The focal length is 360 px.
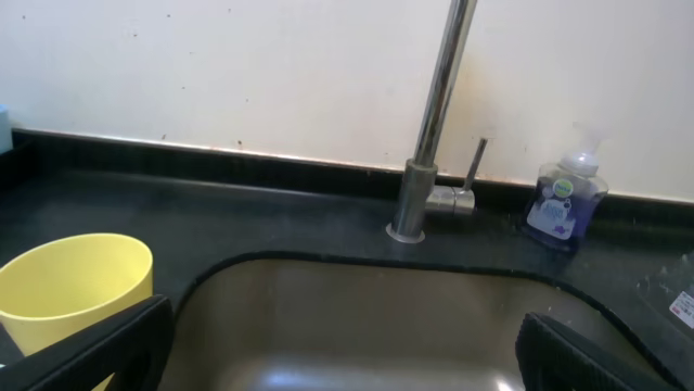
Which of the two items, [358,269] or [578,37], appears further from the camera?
[578,37]

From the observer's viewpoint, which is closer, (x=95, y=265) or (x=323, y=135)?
(x=95, y=265)

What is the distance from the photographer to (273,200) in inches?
18.32

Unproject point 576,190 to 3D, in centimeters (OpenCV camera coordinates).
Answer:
(27.6, -1.0, 42.1)

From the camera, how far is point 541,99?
1.519 ft

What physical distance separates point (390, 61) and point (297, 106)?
129 millimetres

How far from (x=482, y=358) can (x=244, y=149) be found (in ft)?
1.330

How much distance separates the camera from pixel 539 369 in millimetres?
88

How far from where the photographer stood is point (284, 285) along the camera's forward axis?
38.2cm

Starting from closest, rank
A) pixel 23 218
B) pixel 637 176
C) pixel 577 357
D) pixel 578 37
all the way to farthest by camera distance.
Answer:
1. pixel 577 357
2. pixel 23 218
3. pixel 578 37
4. pixel 637 176

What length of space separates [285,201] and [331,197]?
0.063m

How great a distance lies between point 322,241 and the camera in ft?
1.309

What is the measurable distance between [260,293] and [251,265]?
36mm

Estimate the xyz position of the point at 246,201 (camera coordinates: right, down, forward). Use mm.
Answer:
(-127, 3, 458)

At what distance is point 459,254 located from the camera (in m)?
0.407

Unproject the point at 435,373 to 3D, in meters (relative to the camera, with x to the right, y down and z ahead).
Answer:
(0.110, 0.213, 0.432)

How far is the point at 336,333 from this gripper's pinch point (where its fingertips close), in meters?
0.339

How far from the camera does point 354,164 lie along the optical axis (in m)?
0.486

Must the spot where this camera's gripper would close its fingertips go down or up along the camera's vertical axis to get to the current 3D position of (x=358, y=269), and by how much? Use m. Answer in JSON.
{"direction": "down", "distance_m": 0.041}

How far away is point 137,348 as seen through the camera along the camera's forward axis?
0.081 m

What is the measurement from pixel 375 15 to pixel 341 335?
1.227ft

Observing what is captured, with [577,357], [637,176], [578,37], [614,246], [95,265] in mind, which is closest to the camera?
[577,357]

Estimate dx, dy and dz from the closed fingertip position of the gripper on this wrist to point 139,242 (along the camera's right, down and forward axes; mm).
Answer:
(-137, -5, 138)

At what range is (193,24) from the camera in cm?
41.1

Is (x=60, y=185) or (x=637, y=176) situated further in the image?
(x=637, y=176)

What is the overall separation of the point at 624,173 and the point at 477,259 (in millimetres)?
299

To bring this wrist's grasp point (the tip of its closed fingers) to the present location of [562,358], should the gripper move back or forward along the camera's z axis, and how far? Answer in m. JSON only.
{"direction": "back", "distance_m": 0.018}
